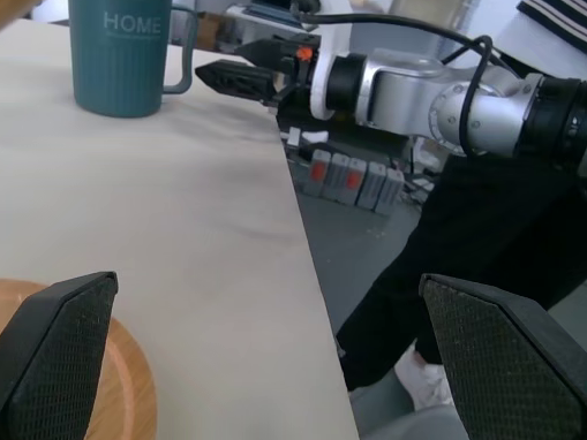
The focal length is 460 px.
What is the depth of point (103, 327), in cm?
9.4
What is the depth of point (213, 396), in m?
0.170
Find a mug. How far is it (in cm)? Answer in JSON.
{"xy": [120, 14], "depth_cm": 35.7}
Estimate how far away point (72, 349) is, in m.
0.076
